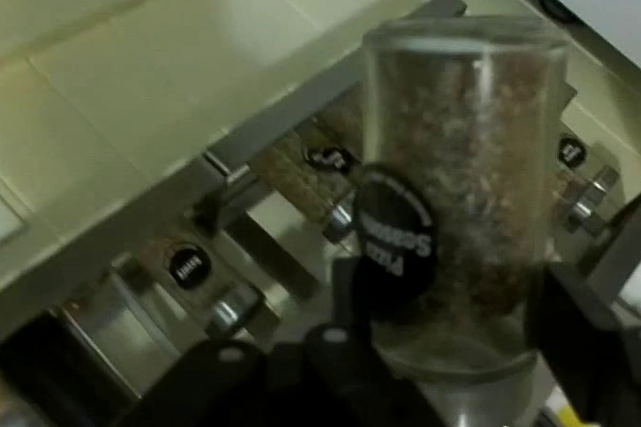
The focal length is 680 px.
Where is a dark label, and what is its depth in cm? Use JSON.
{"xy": [188, 264], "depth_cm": 44.8}
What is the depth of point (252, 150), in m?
0.49
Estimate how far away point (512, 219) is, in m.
0.14
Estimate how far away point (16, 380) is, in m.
0.38
